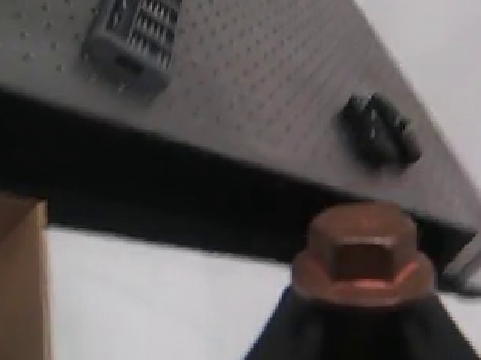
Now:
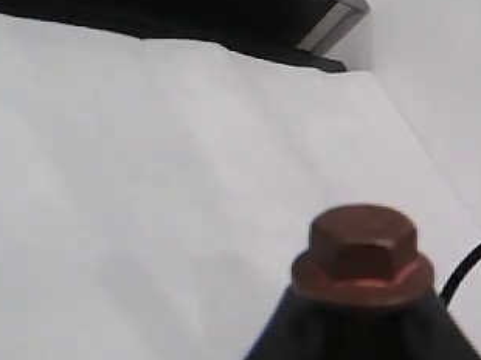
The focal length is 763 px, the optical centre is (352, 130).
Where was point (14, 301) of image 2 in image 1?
[245, 322]
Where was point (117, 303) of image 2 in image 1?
hidden
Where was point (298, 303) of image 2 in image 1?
on the gripper
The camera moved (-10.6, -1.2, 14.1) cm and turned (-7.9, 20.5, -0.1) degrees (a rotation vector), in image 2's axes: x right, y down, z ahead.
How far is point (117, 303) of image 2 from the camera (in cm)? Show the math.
In image 1: hidden, so can't triangulate
Depth by eye ~ 37.2 cm
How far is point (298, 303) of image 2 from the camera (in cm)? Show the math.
In image 1: it moves with the camera, so can't triangulate
Depth by eye ~ 10.5 cm
